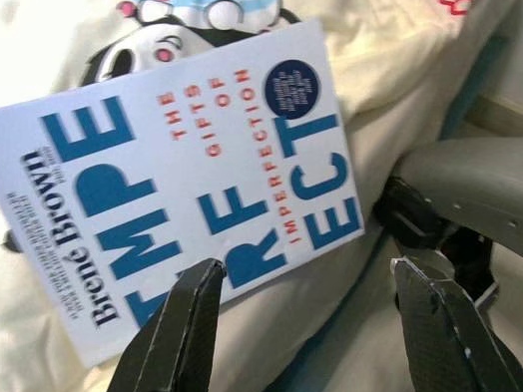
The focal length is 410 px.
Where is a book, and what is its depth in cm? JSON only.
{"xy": [130, 179], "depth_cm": 21.7}
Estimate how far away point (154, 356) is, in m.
0.073
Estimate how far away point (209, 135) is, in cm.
22.9
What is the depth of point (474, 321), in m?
0.079
